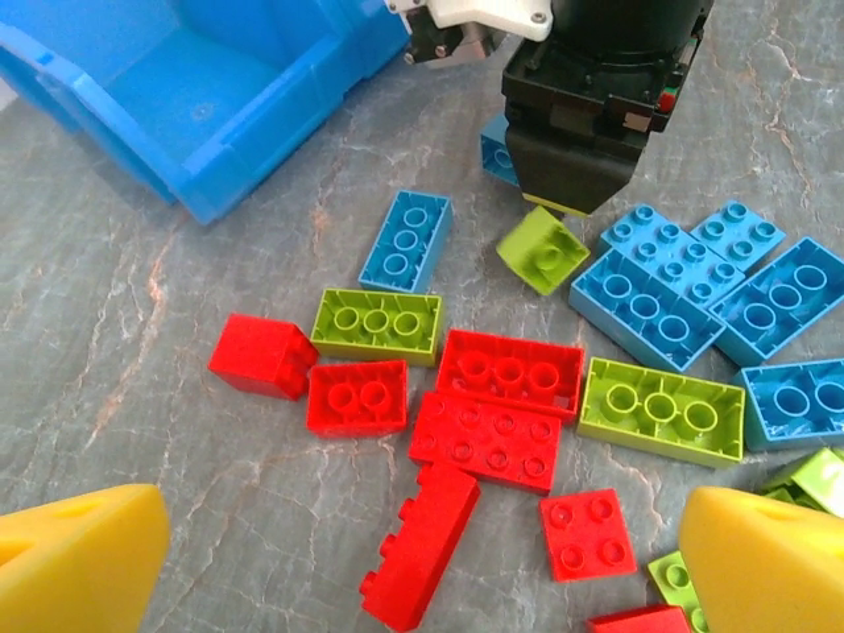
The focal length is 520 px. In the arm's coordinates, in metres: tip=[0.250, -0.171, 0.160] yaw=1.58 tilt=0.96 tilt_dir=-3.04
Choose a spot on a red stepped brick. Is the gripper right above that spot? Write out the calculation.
Red stepped brick: pixel (505, 445)
Spot straight below the gripper: (473, 563)
Offset right in the image ≈ 0.018 m
Offset up in the image ≈ 0.046 m
Image right, in the arm's axes = (cos(yaw), sin(yaw)) = (cos(1.58), sin(1.58)) = (-0.009, 1.000)
Image up, in the arm's axes = (-sin(yaw), cos(yaw)) = (-1.000, -0.009)
Move = offset right × image right + offset up × image up = 0.018 × (-0.009, 1.000) + 0.046 × (-1.000, -0.009) = (-0.046, 0.018) m
New position = tip + move = (0.250, -0.171) + (-0.046, 0.018) = (0.204, -0.153) m
Length of the move = √((-0.046)² + 0.018²) = 0.049 m
Lined up (within 0.02 m)? 0.049 ≥ 0.02, so no
